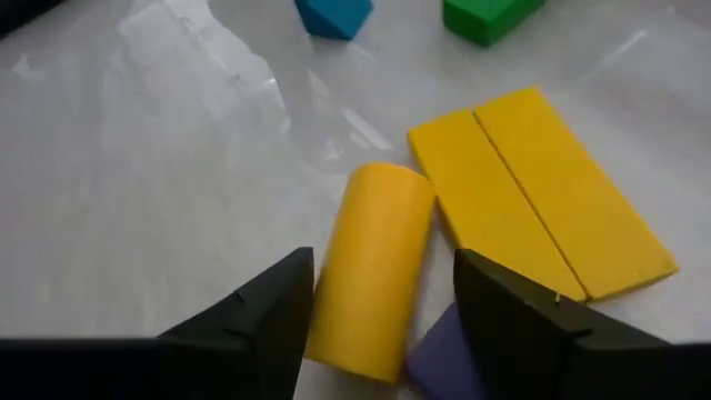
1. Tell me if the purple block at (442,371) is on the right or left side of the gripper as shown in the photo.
Right
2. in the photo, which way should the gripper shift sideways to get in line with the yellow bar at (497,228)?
Right
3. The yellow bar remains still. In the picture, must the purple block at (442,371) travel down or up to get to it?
Up
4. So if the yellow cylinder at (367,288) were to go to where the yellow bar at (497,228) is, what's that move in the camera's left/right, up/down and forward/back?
0.04 m right, 0.02 m up, 0.01 m forward
